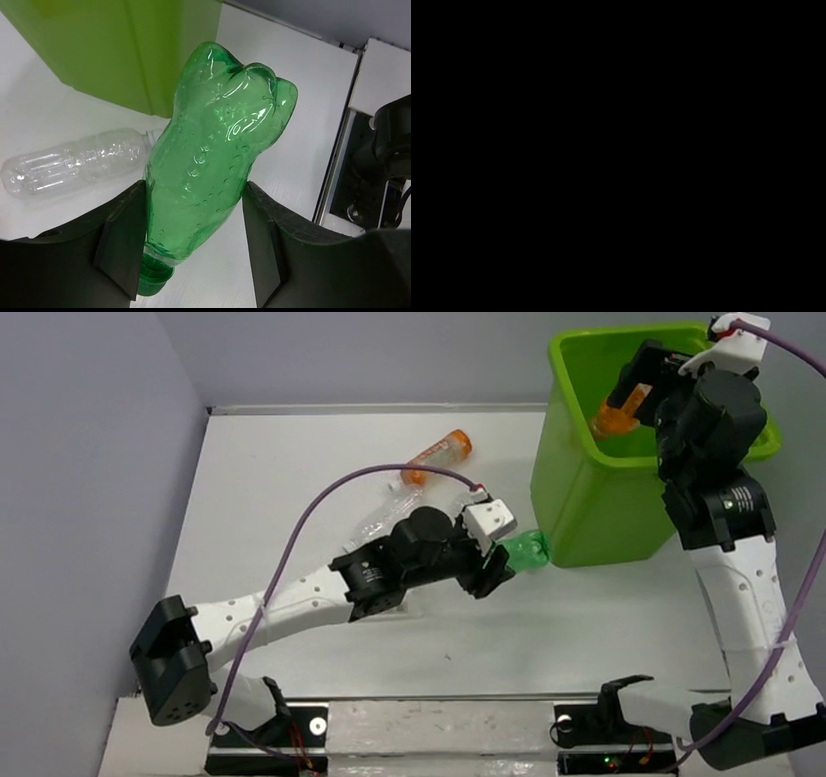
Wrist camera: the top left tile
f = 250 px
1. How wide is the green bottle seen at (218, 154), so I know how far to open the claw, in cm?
Approximately 5.5 centimetres.
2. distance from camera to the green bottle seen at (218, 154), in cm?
Its depth is about 12.5 centimetres.
